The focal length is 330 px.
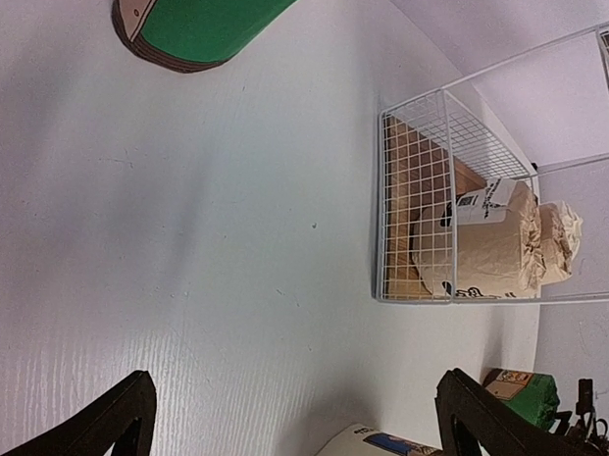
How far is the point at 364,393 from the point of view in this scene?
289 millimetres

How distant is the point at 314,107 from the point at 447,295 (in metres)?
0.233

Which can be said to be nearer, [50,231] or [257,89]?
[50,231]

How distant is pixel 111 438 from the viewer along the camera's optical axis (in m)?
0.065

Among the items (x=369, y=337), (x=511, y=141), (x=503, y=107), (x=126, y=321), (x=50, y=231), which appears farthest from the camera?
(x=511, y=141)

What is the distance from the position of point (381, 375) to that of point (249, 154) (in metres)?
0.242

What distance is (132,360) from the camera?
17.5cm

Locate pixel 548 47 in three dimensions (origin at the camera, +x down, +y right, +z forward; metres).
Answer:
(-0.316, 0.435, 0.421)

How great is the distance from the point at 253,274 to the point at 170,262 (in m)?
0.061

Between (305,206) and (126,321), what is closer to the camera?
(126,321)

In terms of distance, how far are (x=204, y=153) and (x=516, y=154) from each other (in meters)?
0.731

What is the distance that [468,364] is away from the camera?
0.421 metres

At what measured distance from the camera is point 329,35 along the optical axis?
0.312 m

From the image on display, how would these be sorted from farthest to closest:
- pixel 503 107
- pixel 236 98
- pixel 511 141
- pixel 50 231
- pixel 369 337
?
pixel 511 141 > pixel 503 107 > pixel 369 337 > pixel 236 98 > pixel 50 231

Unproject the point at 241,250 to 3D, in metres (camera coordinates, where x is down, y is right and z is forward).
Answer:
(0.016, -0.044, 0.230)

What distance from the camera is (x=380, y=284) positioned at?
1.007 ft

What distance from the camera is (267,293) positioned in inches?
9.40

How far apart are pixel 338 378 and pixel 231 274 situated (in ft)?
0.448

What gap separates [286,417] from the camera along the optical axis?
9.30 inches

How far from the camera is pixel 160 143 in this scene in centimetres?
20.0

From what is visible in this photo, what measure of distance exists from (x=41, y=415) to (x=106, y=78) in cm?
21.7

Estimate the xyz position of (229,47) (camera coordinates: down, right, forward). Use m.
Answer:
(-0.120, -0.049, 0.197)

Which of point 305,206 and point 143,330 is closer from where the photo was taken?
point 143,330
